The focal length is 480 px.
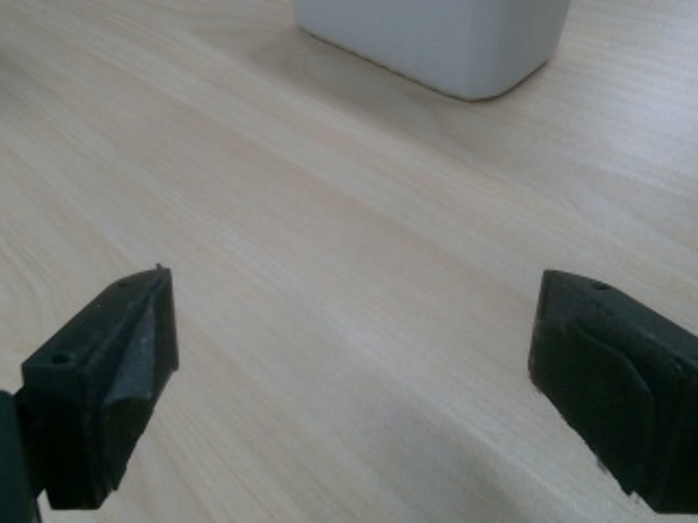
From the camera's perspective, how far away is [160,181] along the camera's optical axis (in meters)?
0.215

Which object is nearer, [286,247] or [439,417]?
[439,417]

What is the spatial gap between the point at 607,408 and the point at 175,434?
0.397 ft

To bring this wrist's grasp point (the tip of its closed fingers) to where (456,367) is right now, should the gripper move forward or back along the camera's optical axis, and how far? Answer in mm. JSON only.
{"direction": "forward", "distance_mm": 39}

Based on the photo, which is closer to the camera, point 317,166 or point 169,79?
point 317,166

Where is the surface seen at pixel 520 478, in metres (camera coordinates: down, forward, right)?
(0.059, 0.132, 0.046)

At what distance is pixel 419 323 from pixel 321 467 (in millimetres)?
56

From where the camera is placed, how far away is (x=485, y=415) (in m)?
0.143

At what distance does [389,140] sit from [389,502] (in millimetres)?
148

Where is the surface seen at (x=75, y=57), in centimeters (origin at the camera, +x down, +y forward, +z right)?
(-13.2, 29.1, -17.7)

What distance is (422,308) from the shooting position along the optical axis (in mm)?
165

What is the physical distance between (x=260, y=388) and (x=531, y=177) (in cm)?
13.3

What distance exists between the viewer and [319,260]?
0.181 meters

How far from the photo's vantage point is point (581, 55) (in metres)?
0.239

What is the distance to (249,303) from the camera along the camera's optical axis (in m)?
0.172

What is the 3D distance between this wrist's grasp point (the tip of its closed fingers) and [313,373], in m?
0.053

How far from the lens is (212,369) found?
0.158 metres

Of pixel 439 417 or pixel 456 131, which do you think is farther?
pixel 456 131

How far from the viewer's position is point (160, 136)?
235 mm

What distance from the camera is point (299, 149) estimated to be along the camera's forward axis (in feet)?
0.718

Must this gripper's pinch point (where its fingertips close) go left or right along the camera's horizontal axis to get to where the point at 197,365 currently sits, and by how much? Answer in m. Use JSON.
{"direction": "left", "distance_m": 0.052}

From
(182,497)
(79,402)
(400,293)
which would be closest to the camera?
(79,402)

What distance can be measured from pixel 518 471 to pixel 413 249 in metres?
0.081

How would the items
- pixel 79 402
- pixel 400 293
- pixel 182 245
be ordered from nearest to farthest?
pixel 79 402
pixel 400 293
pixel 182 245

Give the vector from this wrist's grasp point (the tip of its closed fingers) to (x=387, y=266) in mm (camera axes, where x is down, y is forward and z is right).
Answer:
(-4, 64, 14)

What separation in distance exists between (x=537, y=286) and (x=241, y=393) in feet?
0.347

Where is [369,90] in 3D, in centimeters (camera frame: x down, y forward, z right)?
(-8.6, 23.9, 1.0)
